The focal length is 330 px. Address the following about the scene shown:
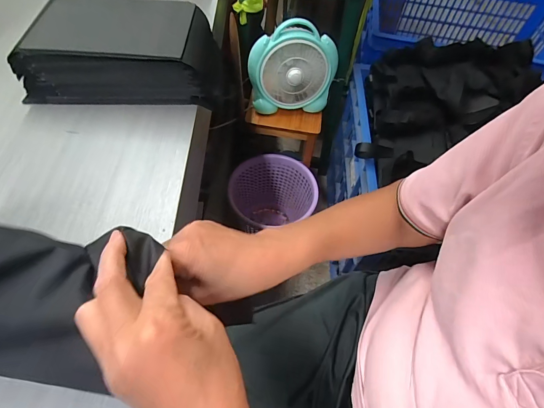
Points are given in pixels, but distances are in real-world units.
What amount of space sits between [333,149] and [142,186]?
996 millimetres

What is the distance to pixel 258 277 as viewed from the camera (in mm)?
290

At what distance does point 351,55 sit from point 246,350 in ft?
4.602

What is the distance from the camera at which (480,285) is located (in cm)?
25.1

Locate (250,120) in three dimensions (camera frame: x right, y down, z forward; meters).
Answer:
(-0.062, -0.244, 0.945)

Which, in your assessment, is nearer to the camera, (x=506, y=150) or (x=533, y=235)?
(x=533, y=235)

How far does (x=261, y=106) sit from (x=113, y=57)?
1.717ft

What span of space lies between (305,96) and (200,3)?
1.216 ft

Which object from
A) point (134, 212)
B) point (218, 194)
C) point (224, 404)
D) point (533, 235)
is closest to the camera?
point (224, 404)

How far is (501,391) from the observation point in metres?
0.232

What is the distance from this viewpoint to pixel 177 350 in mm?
192

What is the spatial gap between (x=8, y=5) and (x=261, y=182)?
826mm

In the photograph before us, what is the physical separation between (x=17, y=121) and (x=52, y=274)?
0.366 meters

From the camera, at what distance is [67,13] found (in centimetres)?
45.8

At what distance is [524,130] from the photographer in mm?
245

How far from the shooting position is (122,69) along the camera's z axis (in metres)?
0.463

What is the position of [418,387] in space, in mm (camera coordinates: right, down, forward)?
(128, 159, 295)

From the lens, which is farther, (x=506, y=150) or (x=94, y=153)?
(x=94, y=153)

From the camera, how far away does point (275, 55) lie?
831 millimetres

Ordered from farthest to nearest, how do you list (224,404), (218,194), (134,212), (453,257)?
(218,194) → (134,212) → (453,257) → (224,404)

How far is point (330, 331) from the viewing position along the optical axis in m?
0.430

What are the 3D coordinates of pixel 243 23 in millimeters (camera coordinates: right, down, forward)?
(-81, -505, 898)

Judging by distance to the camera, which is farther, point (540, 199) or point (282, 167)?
point (282, 167)
